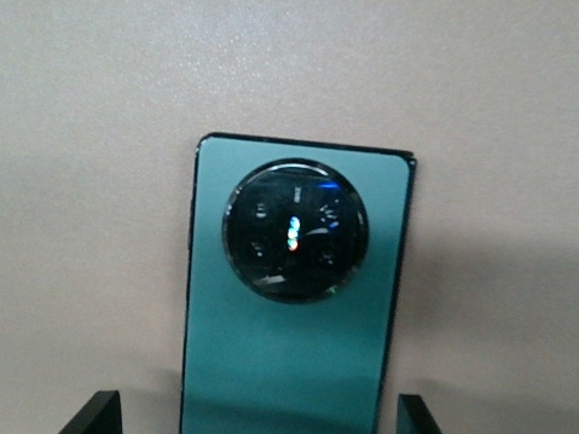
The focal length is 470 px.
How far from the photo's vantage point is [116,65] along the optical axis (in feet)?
0.541

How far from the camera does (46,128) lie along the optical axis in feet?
0.559

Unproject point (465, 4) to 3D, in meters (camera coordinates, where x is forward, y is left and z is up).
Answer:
(0.150, -0.056, 0.068)

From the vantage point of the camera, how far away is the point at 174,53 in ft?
0.532

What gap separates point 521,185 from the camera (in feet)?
0.505

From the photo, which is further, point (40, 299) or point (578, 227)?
point (40, 299)

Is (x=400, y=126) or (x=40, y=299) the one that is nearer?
(x=400, y=126)

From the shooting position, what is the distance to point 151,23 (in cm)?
16.2

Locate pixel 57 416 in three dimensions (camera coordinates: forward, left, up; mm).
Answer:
(183, 92, -80)

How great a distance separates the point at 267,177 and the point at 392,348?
0.248 ft

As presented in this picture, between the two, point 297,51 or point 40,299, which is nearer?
point 297,51

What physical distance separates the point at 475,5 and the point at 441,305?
9.9 cm

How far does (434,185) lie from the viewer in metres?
0.157

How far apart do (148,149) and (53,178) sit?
0.125 ft

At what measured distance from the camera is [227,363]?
0.163 m

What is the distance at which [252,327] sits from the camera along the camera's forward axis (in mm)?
160

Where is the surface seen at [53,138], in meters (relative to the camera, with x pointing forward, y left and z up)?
(0.171, 0.085, 0.028)

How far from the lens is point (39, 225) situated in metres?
0.175

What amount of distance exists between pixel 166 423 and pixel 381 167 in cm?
12.6

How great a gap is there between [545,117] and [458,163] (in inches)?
1.21

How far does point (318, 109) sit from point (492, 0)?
6.4 cm
